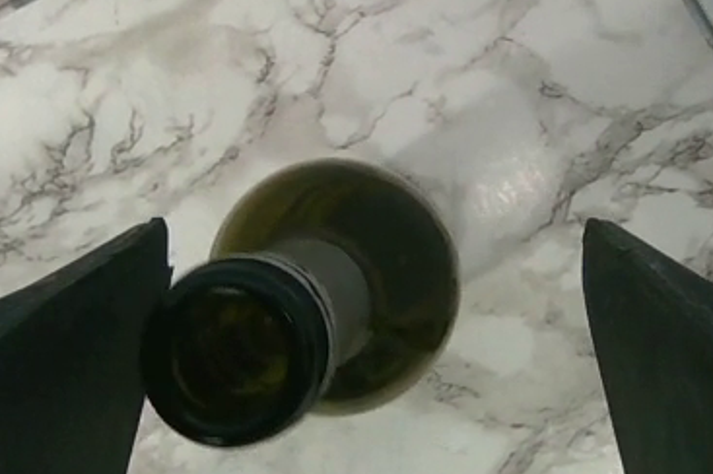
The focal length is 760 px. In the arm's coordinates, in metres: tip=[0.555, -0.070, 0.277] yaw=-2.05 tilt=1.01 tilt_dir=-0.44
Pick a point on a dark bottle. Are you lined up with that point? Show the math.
Dark bottle: pixel (321, 304)
Where the gripper would land if lowered vertically: (393, 241)
Error right in the image ≈ -0.005 m
Error up in the image ≈ -0.009 m
Image right, in the arm's axes = (cos(yaw), sin(yaw)) = (cos(-2.05), sin(-2.05)) = (-0.461, -0.887)
Image up, in the arm's axes = (-sin(yaw), cos(yaw)) = (0.887, -0.461)
Move = error right * image right + error up * image up = -0.005 * (-0.461, -0.887) + (-0.009) * (0.887, -0.461) = (-0.006, 0.009) m
Target = tip + move = (0.555, -0.070) + (-0.006, 0.009) = (0.549, -0.061) m
Distance to move = sqrt((-0.006)^2 + 0.009^2) = 0.011 m
Lined up (within 0.02 m)? 0.011 < 0.02, so yes
